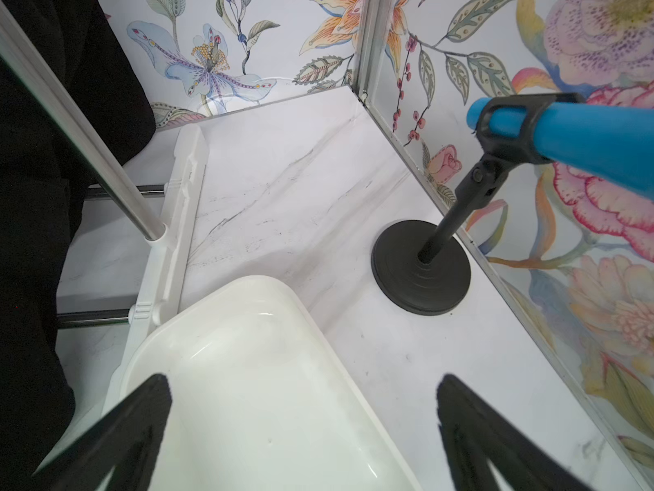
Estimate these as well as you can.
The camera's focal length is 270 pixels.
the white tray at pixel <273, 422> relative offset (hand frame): 3 cm left, 17 cm down and 10 cm forward
